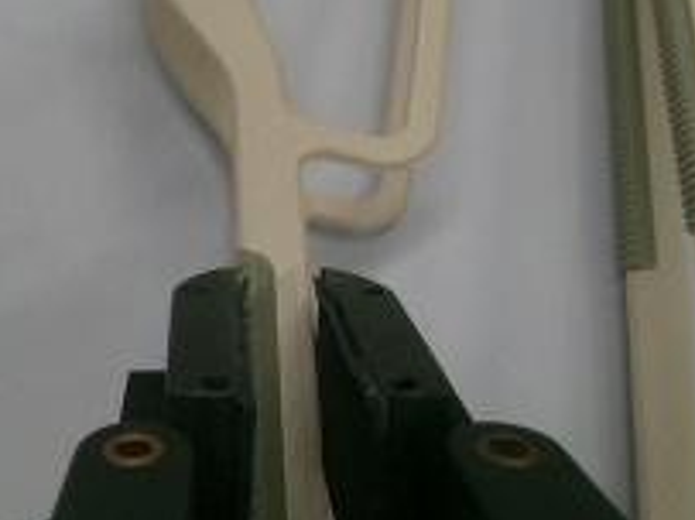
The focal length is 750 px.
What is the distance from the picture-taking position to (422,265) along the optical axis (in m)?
0.16

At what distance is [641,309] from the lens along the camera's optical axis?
0.15 metres

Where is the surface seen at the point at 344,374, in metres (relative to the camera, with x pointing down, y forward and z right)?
(0.013, 0.083, -0.001)

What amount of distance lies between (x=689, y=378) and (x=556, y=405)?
0.03 metres

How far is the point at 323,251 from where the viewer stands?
15.1 cm

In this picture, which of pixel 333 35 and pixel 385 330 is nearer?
pixel 385 330

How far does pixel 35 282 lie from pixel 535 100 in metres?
0.12

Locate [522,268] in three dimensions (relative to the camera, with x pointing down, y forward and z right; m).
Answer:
(0.002, 0.161, 0.034)

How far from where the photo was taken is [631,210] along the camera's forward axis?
0.16m

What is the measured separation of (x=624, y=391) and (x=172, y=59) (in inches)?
4.23

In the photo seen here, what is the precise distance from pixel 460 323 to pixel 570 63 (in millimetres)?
78

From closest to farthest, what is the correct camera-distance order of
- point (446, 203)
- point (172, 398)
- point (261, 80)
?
point (172, 398) < point (261, 80) < point (446, 203)

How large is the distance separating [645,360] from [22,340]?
4.34 inches

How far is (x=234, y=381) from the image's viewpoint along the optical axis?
0.07m

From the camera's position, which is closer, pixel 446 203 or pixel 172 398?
pixel 172 398

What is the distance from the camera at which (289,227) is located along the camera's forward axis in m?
0.10

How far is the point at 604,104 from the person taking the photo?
0.19m

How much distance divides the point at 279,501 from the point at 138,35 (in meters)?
0.13

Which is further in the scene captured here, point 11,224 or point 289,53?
point 289,53

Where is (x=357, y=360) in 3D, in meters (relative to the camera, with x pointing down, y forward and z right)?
(0.011, 0.082, 0.001)

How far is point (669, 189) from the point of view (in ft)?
0.52

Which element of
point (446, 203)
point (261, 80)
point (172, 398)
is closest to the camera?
point (172, 398)

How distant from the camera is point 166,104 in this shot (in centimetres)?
16.2
